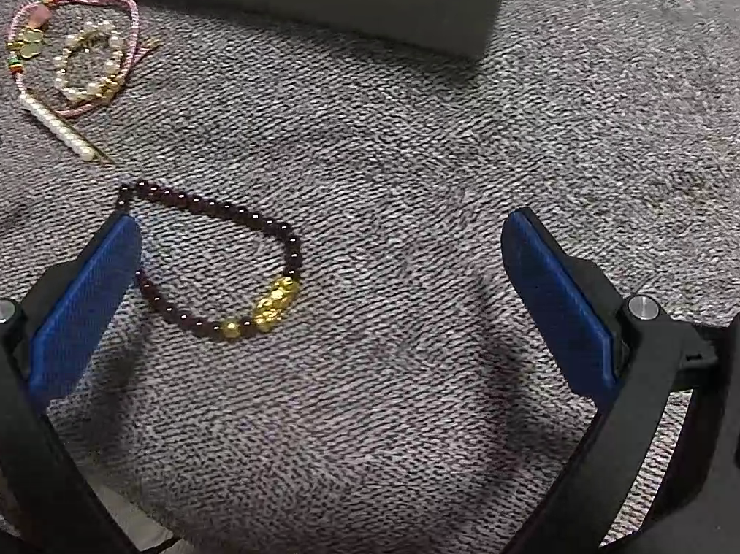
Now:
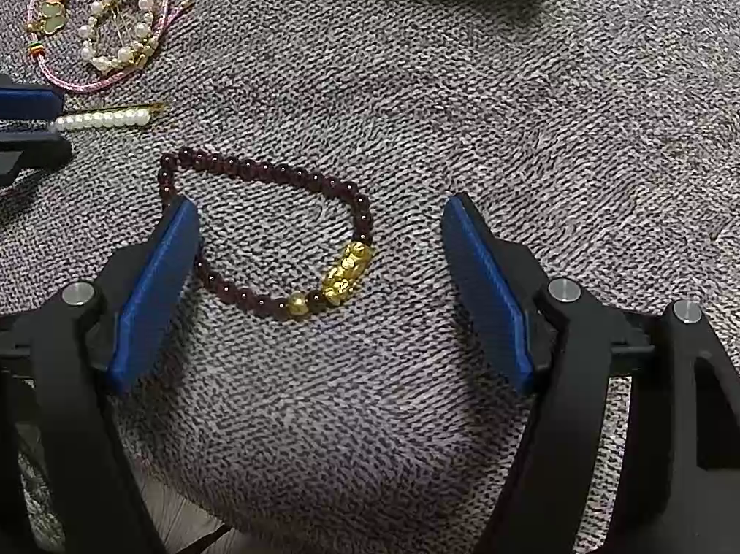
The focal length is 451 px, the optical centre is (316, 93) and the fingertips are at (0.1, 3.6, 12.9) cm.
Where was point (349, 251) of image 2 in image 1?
[278, 284]
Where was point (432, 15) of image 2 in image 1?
[374, 74]
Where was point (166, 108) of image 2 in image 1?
[127, 141]
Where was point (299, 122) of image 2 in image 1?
[245, 164]
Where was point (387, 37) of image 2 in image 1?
[331, 92]
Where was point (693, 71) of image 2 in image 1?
[628, 134]
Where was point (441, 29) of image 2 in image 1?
[381, 87]
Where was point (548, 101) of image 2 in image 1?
[477, 158]
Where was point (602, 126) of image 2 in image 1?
[528, 184]
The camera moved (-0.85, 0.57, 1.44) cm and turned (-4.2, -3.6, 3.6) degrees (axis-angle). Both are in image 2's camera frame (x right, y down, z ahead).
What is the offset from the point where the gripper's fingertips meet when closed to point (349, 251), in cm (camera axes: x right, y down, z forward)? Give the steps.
Match in image 1: (278, 284)
Lens distortion: small
With the camera's turn undone = (278, 284) rotated by (4.2, 3.6, -3.6) degrees = (318, 247)
Disparity in x = 318 - 349 = -31 px
Pixels from centre = 318 - 316 = 2 px
Depth = (focal length * move right - pixels from centre * move ahead) / disparity = (451 * (-0.85) - 2 * 1.44) / (-31) = (-383.35 - 2.88) / (-31) = -386.23 / (-31) = 12.5 cm
Right of the camera ≈ 1.0 cm
Down from the camera ≈ 4.6 cm
Offset = (right, down, depth) - fingertips = (1.0, 4.6, 12.5) - (0.1, 3.6, 12.9) = (0.9, 1.0, -0.4) cm
Between the fingers? yes
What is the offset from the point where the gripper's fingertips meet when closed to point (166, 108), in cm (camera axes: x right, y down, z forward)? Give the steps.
Match in image 1: (127, 141)
Lens distortion: too large to triangulate
Depth by eye ≈ 15.8 cm
Right of the camera ≈ -5.4 cm
Down from the camera ≈ 0.6 cm
Offset = (right, down, depth) - fingertips = (-5.4, 0.6, 15.8) - (0.1, 3.6, 12.9) = (-5.5, -3.0, 2.9) cm
Between the fingers? no
